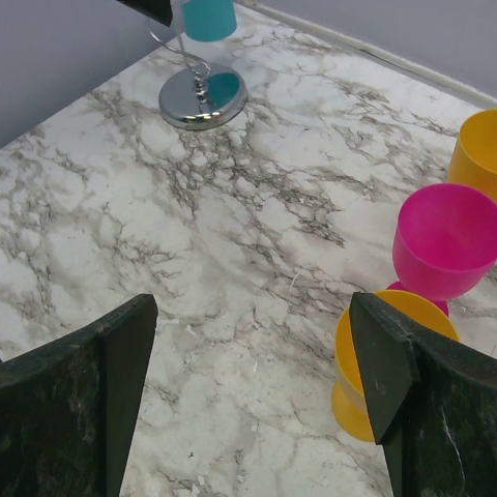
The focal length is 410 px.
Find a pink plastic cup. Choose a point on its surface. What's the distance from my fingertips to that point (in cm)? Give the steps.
Where the fingertips would meet: at (252, 300), depth ≈ 14.9 cm
Pink plastic cup: at (451, 230), depth ≈ 36.3 cm
Ahead = object depth − fingertip depth = 36.3 − 14.9 = 21.4 cm
Right of the fingertips ≈ 16.8 cm
Down from the fingertips ≈ -3.6 cm
Distance = √(ahead² + right² + down²) = √(21.4² + 16.8² + (-3.6)²) = 27.4 cm
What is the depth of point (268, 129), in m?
0.629
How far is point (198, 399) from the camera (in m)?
0.427
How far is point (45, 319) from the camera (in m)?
0.494
